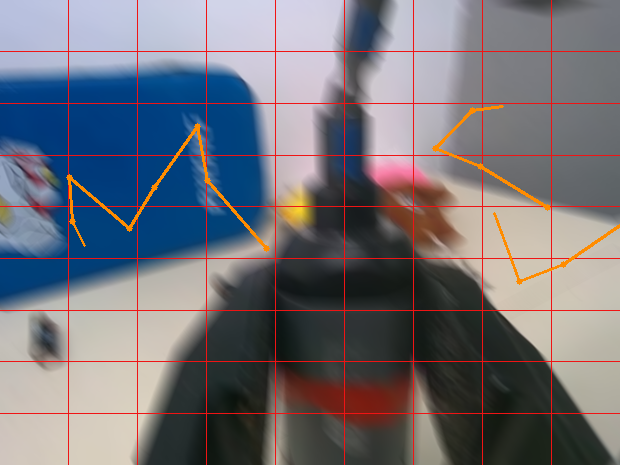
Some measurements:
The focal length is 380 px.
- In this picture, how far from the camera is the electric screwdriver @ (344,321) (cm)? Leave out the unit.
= 7.9
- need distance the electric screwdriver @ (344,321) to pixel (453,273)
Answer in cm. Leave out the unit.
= 2.6
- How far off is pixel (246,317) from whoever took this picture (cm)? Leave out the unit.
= 7.2
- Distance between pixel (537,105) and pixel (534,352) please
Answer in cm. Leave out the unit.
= 72.2
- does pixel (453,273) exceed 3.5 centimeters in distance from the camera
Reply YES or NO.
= YES
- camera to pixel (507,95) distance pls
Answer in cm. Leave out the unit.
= 68.9
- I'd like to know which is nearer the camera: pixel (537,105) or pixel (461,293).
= pixel (461,293)
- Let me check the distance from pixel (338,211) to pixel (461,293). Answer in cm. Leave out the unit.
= 3.0
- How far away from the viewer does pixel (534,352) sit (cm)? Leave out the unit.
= 6.4
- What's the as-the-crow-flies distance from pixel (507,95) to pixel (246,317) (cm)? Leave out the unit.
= 76.4
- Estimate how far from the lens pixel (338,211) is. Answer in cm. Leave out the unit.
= 8.4
